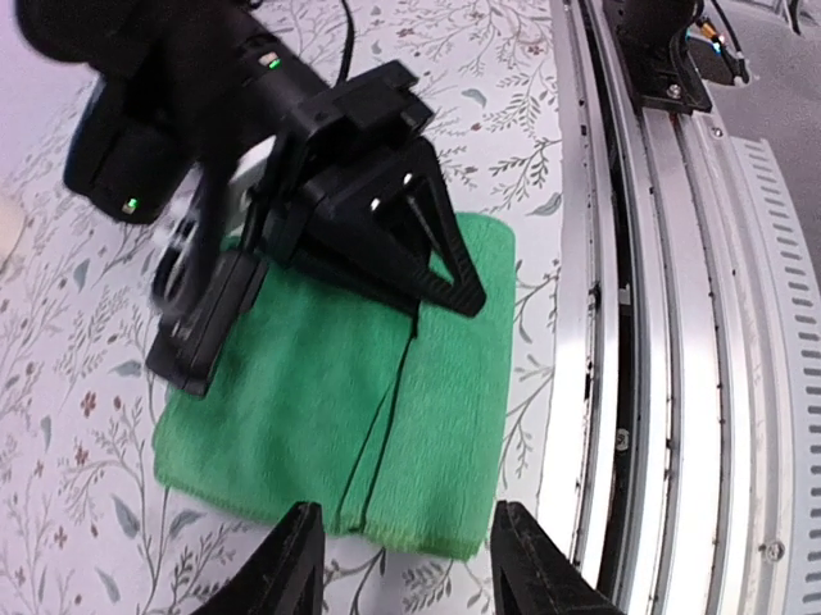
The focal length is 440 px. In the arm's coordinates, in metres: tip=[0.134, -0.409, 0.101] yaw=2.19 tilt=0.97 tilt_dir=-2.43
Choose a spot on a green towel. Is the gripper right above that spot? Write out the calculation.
Green towel: pixel (354, 417)
Going straight down, the gripper lands at: (431, 523)
Offset right in the image: about -0.035 m
Offset up in the image: about 0.047 m
Image right, in the arm's axes = (cos(yaw), sin(yaw)) = (cos(2.19), sin(2.19)) = (-0.580, 0.814)
Image up, in the arm's axes = (-sin(yaw), cos(yaw)) = (-0.814, -0.580)
Move = offset right * image right + offset up * image up = -0.035 * (-0.580, 0.814) + 0.047 * (-0.814, -0.580) = (-0.018, -0.056) m
New position = tip + move = (0.134, -0.409) + (-0.018, -0.056) = (0.116, -0.465) m
Length of the move = sqrt((-0.018)^2 + (-0.056)^2) = 0.059 m
Lined up (within 0.02 m)? 0.059 >= 0.02, so no
